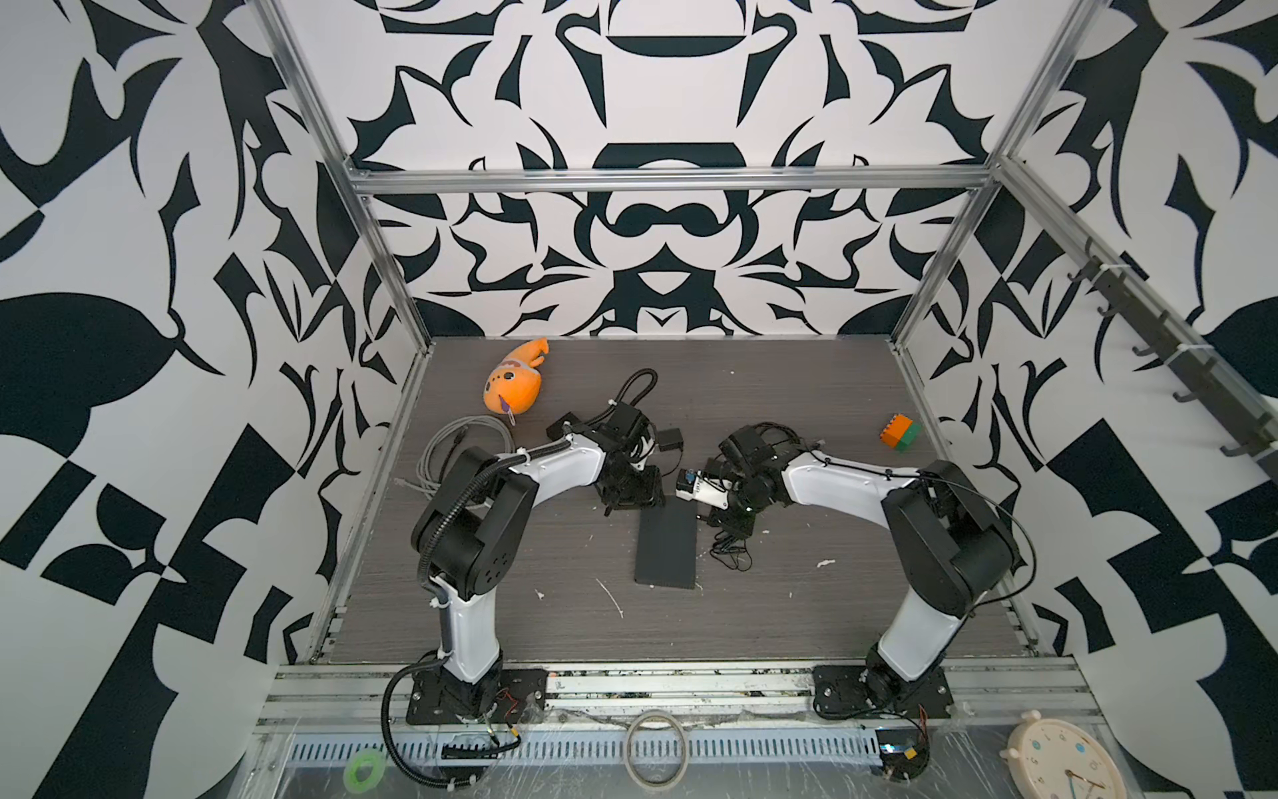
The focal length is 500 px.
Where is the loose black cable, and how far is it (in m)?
(462, 430), 1.052 m
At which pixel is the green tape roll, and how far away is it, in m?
(370, 763), 0.696 m
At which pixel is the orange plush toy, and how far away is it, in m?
(512, 387), 1.037 m
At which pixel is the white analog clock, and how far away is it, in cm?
(1051, 746), 69.3 cm
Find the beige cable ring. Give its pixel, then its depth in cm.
(647, 716), 72.0 cm
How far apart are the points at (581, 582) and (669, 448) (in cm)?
31.9
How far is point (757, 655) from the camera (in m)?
0.795
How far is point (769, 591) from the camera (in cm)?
85.9
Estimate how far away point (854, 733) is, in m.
0.727
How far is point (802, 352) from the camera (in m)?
1.271
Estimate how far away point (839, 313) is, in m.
1.246
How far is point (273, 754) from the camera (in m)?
0.708
